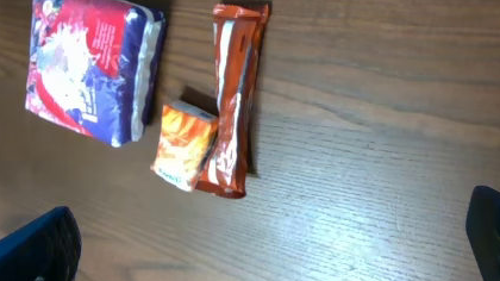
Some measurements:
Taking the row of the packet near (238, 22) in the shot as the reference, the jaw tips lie below it.
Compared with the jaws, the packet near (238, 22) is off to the left.
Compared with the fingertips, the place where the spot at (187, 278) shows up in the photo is lower.
